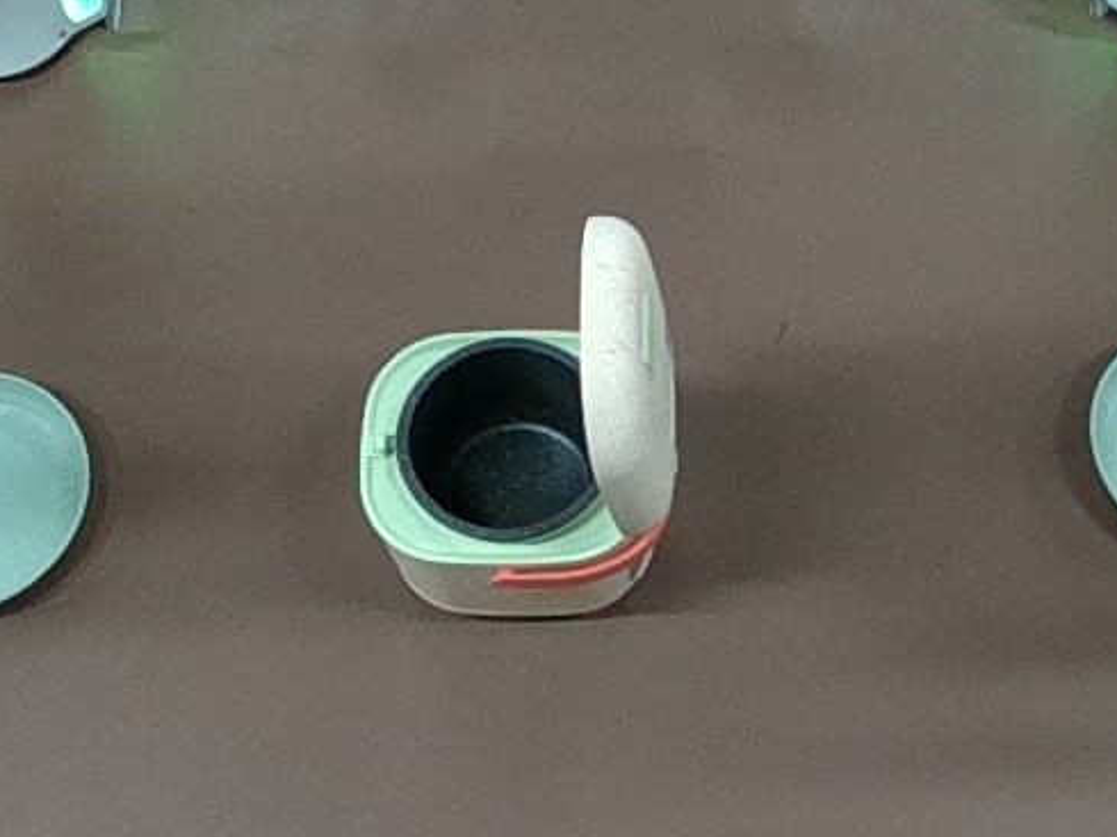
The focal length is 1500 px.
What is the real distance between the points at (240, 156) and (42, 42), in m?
0.207
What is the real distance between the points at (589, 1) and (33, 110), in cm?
48.6
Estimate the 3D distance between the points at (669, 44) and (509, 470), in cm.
44.5
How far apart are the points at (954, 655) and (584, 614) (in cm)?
27.2
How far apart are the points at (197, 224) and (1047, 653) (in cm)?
75.5
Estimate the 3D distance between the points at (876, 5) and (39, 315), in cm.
75.4
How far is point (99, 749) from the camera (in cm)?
108.7
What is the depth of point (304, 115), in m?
1.282
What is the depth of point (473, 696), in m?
1.097
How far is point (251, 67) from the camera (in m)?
1.293
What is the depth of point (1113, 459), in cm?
114.7
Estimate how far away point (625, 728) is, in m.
1.081
